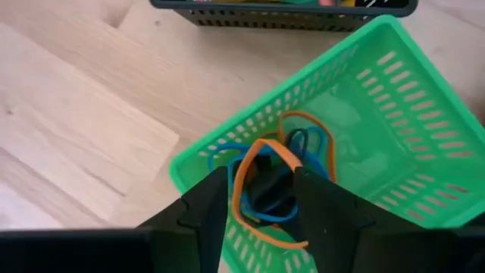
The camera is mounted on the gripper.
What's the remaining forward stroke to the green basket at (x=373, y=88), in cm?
7.9
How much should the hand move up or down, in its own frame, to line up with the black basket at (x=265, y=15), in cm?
up by 7.2
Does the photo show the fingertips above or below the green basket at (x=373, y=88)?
below
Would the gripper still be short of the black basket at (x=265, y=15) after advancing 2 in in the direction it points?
yes
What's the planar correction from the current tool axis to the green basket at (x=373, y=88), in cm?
right by 8.3, up by 2.6
